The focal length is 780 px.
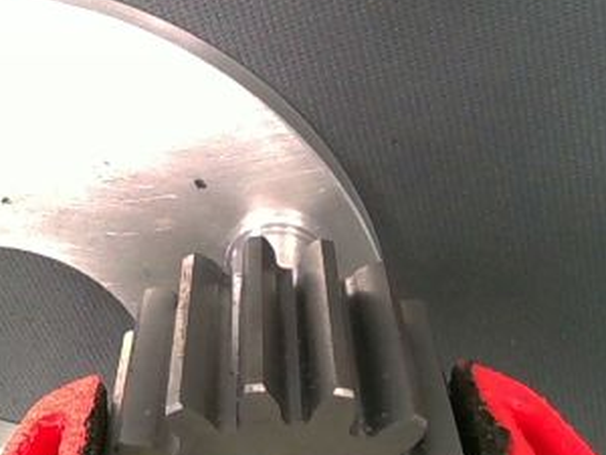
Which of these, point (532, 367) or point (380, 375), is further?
point (532, 367)

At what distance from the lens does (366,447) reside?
0.082 metres

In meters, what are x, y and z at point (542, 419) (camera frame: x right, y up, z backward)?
(0.024, -0.019, -0.083)

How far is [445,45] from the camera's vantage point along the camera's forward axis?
0.379ft

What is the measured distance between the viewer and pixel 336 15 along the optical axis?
0.112 meters

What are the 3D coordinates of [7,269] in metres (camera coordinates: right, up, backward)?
(-0.052, -0.007, -0.132)

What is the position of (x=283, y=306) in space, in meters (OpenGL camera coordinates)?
(-0.002, -0.009, -0.092)

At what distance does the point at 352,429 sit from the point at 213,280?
0.088 feet

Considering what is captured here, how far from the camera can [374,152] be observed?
12.4 centimetres

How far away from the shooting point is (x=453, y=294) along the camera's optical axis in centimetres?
13.9

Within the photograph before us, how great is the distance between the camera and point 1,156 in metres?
0.115

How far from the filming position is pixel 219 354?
0.087 meters

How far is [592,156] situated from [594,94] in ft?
0.034

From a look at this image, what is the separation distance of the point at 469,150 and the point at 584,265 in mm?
30

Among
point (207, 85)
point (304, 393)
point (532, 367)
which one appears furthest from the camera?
point (532, 367)

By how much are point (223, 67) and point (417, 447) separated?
0.058m

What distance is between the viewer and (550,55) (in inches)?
4.60

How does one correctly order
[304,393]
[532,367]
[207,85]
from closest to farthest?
[304,393] → [207,85] → [532,367]

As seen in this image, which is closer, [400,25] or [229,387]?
[229,387]

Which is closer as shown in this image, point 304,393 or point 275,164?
point 304,393

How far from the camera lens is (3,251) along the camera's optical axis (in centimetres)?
13.0

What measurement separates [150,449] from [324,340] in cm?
2.2
